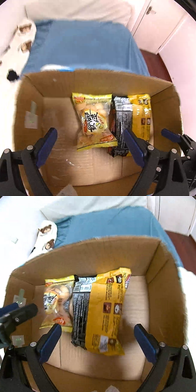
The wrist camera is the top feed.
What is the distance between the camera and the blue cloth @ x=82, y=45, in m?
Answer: 0.894 meters
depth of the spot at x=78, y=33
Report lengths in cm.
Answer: 93.7 centimeters
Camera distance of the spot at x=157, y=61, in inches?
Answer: 62.0 inches
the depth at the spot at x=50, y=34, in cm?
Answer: 84.7 centimeters
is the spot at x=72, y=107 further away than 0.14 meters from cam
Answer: Yes
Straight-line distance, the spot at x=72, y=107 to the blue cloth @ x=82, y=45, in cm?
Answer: 90.2 centimeters
